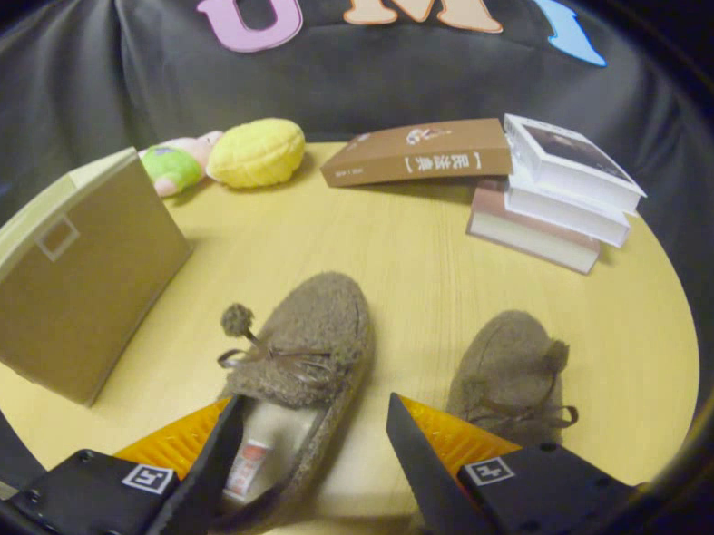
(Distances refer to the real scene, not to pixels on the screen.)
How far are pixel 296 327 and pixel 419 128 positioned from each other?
1.414 ft

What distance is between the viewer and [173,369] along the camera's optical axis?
0.769 ft

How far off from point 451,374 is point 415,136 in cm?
38.0

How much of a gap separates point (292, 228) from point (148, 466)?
0.35 metres

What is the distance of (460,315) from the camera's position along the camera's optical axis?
0.27 m

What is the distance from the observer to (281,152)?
1.353 ft

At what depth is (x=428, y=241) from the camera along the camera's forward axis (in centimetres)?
34.1

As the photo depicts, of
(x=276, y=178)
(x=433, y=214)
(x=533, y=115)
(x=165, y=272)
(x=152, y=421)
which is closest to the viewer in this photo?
(x=152, y=421)

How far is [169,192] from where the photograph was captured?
0.44 meters

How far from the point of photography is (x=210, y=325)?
27.2 centimetres

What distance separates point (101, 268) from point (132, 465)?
258 millimetres

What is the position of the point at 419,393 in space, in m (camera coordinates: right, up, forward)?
(0.053, -0.113, 0.214)

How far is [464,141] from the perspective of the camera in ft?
1.12

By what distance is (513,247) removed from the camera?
33.0cm

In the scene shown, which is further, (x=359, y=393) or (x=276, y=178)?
(x=276, y=178)

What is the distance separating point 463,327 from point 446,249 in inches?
4.41

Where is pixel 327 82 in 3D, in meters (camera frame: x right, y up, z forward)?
(-0.052, 0.518, 0.586)

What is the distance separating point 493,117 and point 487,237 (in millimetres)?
464

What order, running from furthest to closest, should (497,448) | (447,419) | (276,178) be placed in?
(276,178), (447,419), (497,448)

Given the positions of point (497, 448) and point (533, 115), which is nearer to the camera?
point (497, 448)

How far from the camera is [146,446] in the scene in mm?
69

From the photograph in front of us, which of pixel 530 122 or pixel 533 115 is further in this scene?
pixel 533 115

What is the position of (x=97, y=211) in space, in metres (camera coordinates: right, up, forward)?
(-0.242, 0.069, 0.199)
